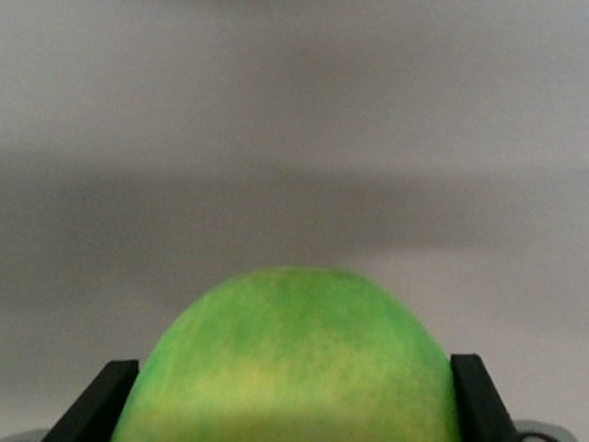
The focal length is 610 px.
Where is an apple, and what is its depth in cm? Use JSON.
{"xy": [293, 402], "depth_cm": 11.2}
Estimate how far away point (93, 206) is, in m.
0.24
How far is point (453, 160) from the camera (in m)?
0.22
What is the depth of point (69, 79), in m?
0.22
